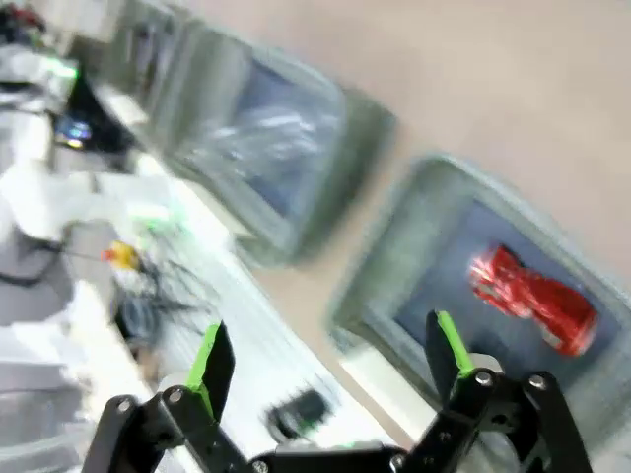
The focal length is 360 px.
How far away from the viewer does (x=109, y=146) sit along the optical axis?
2.01 m

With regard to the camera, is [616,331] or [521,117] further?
[521,117]

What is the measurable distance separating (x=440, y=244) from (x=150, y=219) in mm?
712

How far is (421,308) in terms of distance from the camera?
15.07 inches

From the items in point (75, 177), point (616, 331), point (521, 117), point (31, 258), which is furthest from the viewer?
point (31, 258)

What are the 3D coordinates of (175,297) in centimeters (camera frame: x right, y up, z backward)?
(-35.4, -13.8, -86.1)

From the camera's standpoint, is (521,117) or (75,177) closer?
(521,117)

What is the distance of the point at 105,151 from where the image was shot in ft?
6.62

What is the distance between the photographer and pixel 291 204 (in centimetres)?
47.4

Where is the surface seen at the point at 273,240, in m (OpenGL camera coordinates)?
(-0.056, 0.002, -0.480)

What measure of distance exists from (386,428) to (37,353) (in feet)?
3.08

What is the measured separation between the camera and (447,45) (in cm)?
35.2

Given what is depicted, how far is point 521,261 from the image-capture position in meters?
0.32

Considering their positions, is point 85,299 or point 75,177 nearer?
point 75,177

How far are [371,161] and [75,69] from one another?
5.483 feet

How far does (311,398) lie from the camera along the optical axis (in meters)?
0.63

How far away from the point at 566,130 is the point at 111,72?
2.778ft

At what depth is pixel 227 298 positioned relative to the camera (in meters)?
0.77

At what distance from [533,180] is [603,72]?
0.15 metres

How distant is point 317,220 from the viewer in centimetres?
39.9

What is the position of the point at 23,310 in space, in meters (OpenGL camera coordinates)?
(-2.463, -0.575, -2.272)

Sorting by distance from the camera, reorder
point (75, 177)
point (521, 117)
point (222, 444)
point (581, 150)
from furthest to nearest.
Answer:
1. point (75, 177)
2. point (521, 117)
3. point (581, 150)
4. point (222, 444)

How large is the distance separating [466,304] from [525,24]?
32.1 cm
